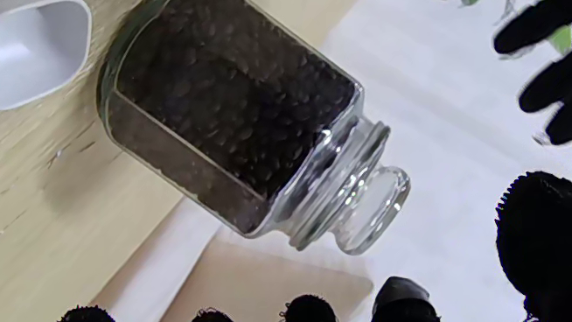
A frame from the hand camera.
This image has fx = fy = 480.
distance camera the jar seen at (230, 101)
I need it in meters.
0.249m
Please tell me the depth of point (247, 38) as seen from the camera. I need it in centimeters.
25.8cm
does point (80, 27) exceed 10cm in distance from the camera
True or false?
true
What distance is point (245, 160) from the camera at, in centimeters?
25.2cm
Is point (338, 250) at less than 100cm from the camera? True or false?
true
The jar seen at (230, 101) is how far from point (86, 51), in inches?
2.9in
